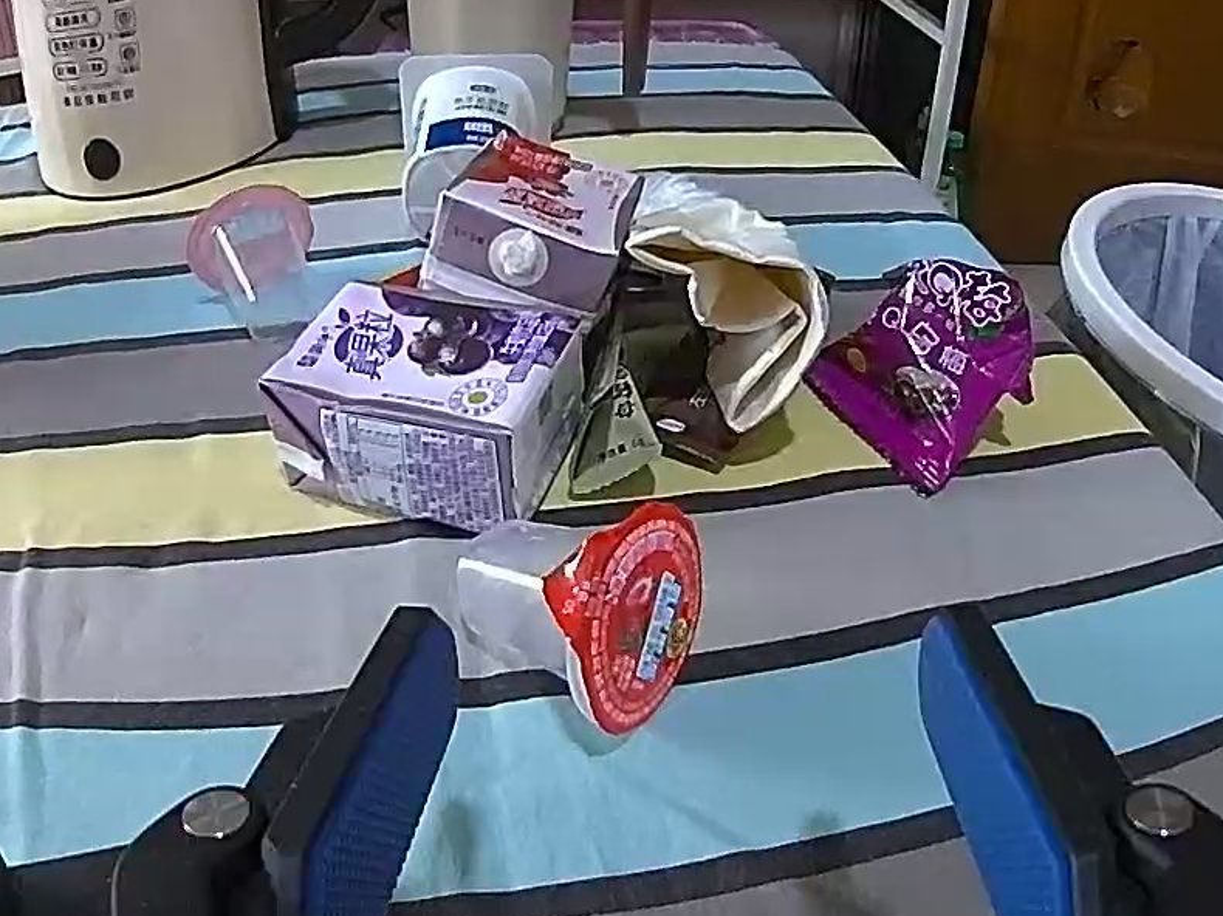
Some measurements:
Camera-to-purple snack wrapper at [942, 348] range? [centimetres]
26.4cm
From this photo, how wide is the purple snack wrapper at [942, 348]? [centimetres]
4.4cm
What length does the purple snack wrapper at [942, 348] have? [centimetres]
6.3cm
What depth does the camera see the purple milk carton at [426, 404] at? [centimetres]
21.7cm
